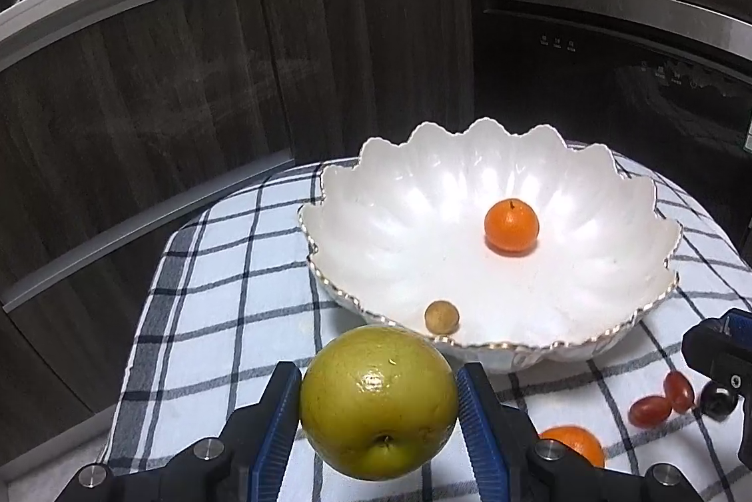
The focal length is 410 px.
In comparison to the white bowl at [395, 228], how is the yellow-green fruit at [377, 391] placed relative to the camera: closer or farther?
Closer.
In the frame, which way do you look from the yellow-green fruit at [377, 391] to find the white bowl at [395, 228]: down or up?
Up.
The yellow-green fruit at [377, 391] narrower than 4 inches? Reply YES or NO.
YES.
